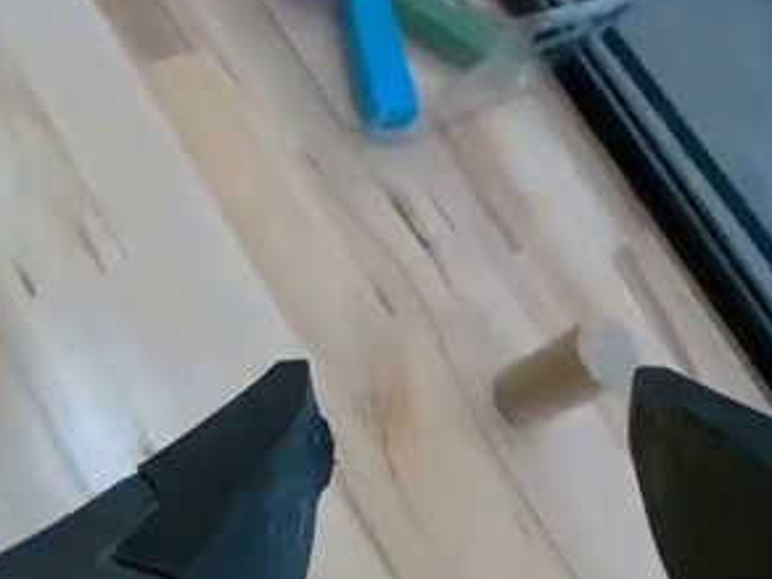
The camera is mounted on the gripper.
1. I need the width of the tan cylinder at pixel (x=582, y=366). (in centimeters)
2.8 centimetres
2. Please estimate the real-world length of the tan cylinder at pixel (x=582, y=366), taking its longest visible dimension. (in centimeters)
6.4 centimetres
